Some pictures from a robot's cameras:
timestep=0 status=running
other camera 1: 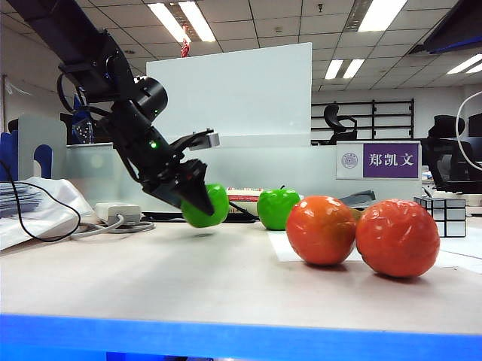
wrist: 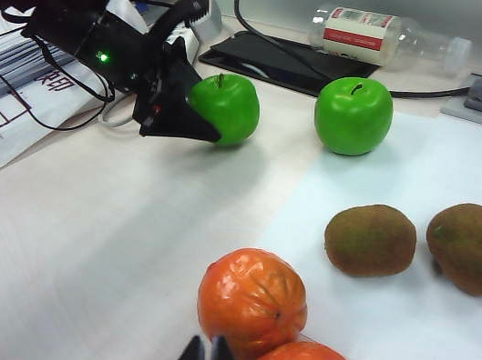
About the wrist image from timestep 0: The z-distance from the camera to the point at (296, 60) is 0.59 meters.
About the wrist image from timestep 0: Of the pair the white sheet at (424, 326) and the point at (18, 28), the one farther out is the point at (18, 28).
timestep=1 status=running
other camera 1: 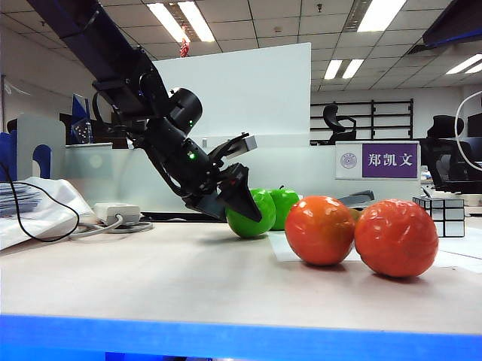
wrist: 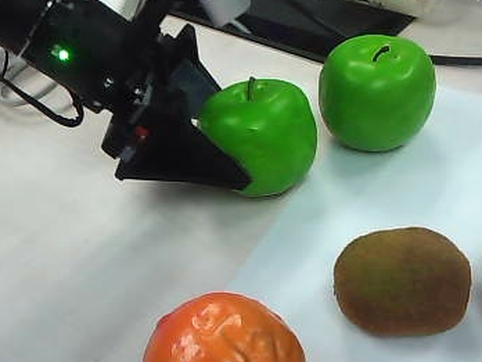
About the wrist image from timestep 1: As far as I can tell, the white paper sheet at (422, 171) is 0.44 meters from the camera.
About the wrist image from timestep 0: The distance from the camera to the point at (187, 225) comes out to 0.41 meters.
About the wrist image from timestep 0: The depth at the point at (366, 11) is 0.55 meters.
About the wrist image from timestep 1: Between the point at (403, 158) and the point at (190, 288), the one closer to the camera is the point at (190, 288).
